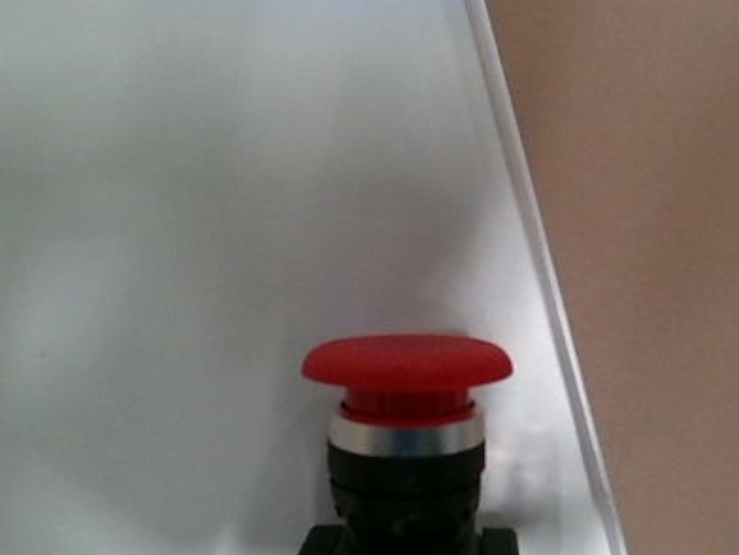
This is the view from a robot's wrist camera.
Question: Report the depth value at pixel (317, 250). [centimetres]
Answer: 24 centimetres

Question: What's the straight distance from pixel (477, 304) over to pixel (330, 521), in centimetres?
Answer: 9 centimetres

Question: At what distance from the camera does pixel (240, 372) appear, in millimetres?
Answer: 227 millimetres

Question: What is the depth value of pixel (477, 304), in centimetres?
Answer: 25 centimetres

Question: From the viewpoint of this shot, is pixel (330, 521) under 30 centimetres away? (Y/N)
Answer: Y

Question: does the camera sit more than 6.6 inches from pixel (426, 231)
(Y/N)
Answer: Y

